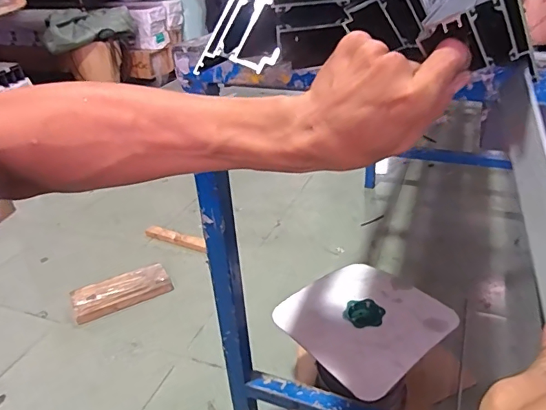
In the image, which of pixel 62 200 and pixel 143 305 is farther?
pixel 62 200

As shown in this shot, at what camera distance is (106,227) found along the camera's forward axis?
1841 millimetres

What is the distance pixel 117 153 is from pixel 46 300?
131.7 cm

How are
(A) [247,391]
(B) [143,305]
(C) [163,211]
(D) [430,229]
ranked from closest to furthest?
(A) [247,391] → (B) [143,305] → (D) [430,229] → (C) [163,211]

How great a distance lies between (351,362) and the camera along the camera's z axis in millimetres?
875

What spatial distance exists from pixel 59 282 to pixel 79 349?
0.370 m

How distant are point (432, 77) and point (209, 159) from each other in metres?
0.169

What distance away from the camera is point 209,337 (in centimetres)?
126.6

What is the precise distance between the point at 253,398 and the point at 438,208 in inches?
46.76

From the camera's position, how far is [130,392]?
3.680 ft

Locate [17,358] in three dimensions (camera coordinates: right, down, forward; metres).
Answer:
(-0.681, 0.409, 1.247)

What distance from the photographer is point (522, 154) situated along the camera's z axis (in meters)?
0.300

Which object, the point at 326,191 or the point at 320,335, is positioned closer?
the point at 320,335

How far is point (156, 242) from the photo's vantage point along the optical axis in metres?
1.704

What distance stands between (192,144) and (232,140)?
3.0 centimetres

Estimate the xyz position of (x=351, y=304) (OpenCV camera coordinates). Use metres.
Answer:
(0.177, 0.222, 1.015)

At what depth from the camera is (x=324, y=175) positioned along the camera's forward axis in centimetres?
200.1

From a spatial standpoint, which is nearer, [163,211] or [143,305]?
[143,305]

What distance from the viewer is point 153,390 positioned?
1.124 m

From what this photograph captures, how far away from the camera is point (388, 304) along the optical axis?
1012 millimetres

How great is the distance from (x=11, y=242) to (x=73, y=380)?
79.8cm

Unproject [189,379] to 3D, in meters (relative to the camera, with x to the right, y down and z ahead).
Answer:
(-0.206, 0.434, 1.143)

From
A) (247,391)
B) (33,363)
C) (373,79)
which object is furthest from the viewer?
(33,363)
